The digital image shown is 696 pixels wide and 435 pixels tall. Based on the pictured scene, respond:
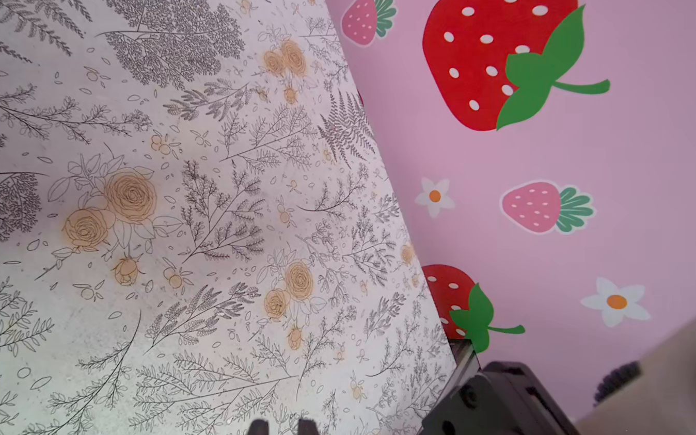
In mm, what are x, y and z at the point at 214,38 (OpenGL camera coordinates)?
(-142, 174, -352)

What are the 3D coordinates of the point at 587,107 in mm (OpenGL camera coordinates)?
(271, 117, -473)

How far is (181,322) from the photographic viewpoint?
25.5 centimetres

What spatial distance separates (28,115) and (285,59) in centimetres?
29.1

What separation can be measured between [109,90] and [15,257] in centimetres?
14.0

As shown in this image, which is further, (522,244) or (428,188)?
(428,188)

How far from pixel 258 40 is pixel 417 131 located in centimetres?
28.4

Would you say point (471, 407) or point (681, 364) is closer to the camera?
point (681, 364)

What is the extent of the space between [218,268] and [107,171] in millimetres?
115

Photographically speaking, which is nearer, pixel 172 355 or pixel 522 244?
pixel 172 355

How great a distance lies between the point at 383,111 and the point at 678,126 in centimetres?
33.7

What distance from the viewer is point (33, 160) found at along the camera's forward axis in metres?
0.203

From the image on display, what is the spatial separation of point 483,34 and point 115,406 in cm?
55.9

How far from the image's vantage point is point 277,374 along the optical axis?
31.4 cm

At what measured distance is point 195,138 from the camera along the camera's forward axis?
12.03 inches

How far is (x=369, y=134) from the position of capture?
54.3 cm

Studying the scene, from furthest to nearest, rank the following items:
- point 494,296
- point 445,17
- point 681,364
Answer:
point 494,296, point 445,17, point 681,364

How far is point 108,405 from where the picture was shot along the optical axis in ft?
0.666

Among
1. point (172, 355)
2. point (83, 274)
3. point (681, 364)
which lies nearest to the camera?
point (681, 364)

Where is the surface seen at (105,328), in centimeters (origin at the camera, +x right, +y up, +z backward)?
(-17.1, -7.3, -21.2)

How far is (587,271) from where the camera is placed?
519 mm

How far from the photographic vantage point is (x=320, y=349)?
364 millimetres

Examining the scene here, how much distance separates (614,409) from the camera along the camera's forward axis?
4.49 inches
